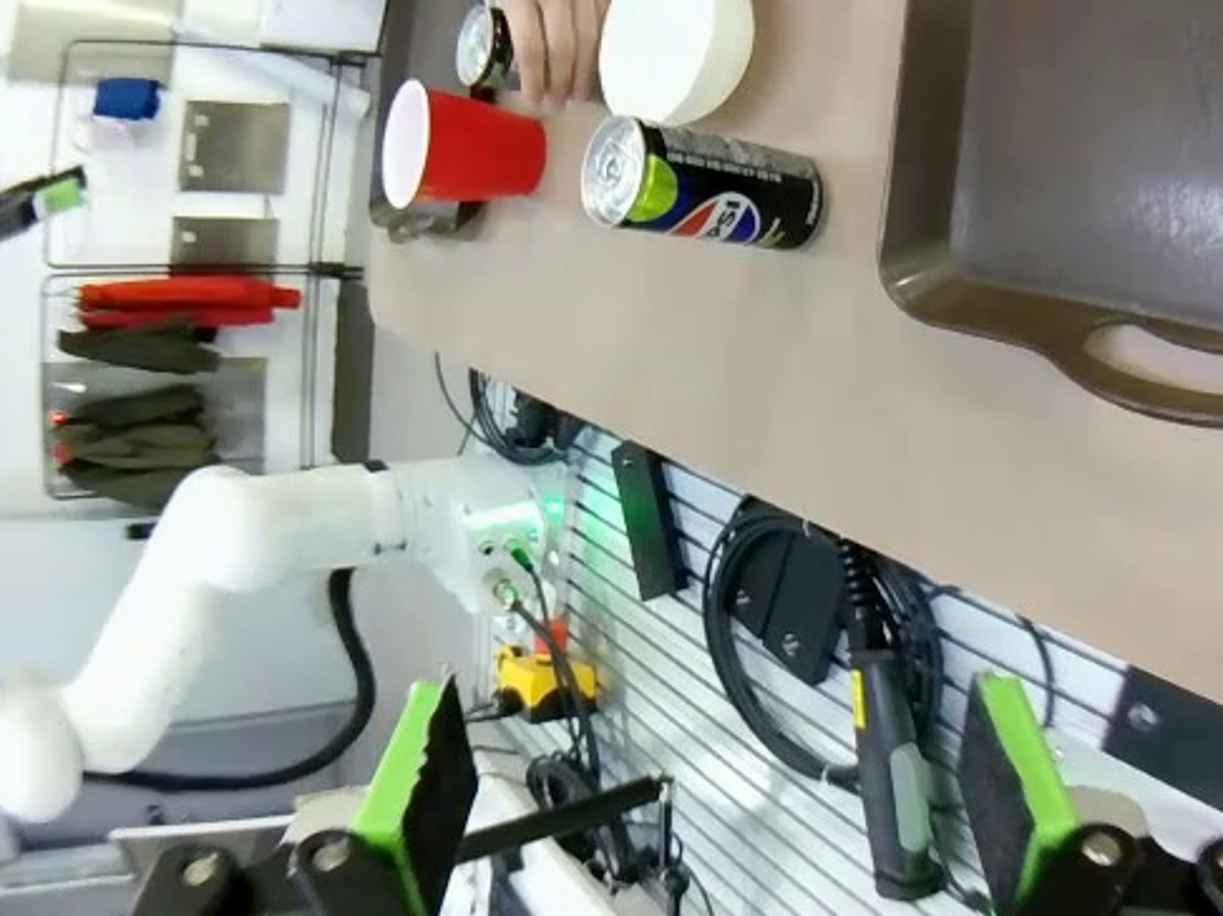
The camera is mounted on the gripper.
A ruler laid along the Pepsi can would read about 5 inches.
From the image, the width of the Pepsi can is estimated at 2 inches.
